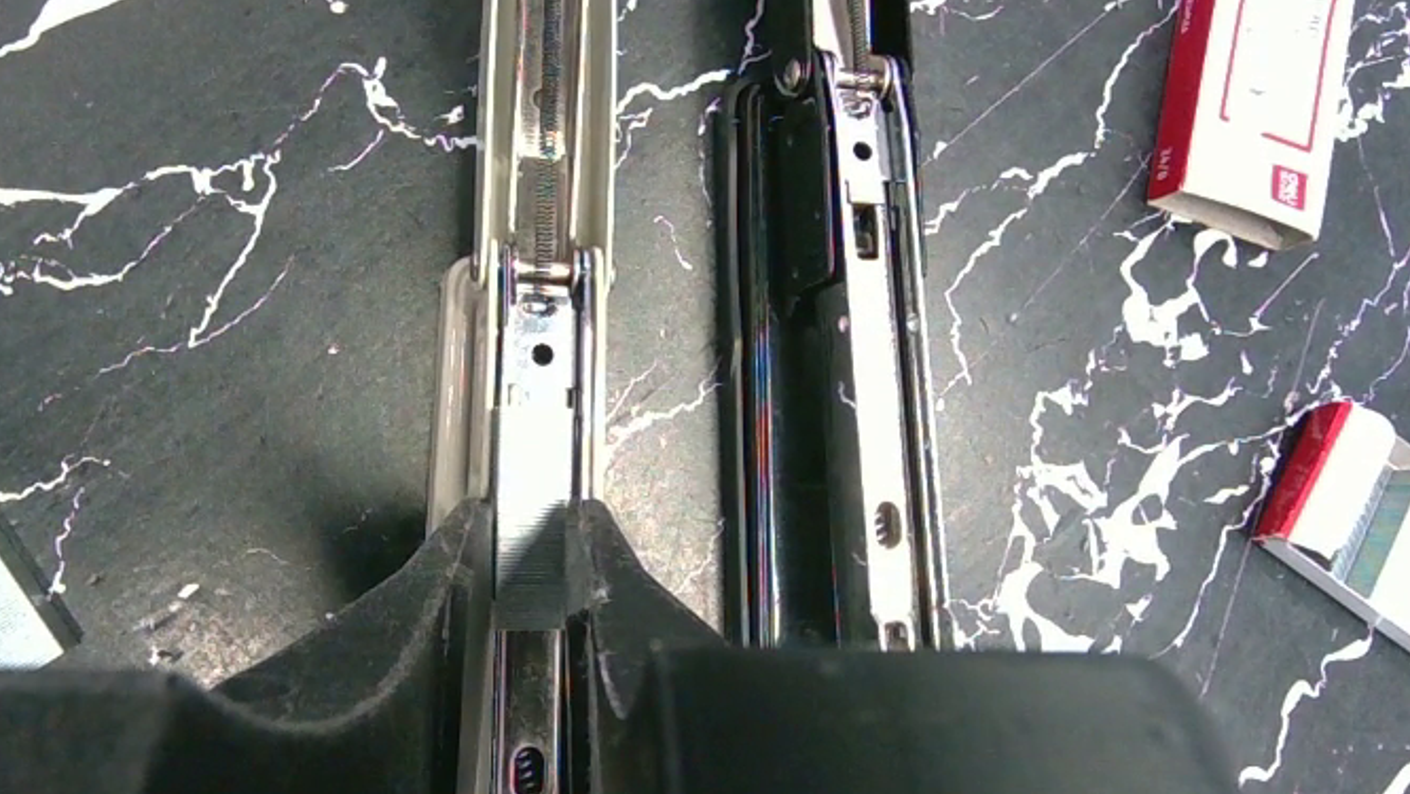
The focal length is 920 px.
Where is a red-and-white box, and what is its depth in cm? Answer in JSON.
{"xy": [1243, 149], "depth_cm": 21.3}
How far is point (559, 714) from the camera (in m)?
0.154
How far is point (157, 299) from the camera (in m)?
0.174
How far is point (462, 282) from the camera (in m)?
0.181
